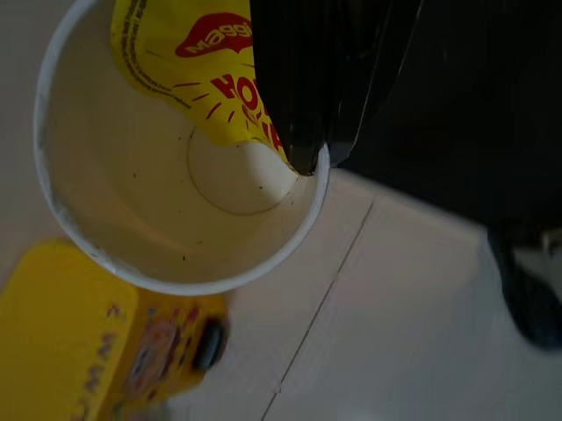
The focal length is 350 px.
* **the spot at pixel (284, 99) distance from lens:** 0.071 meters
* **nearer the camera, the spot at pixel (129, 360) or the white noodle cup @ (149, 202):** The white noodle cup @ (149, 202)
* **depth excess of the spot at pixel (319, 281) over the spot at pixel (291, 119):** 0.560 meters
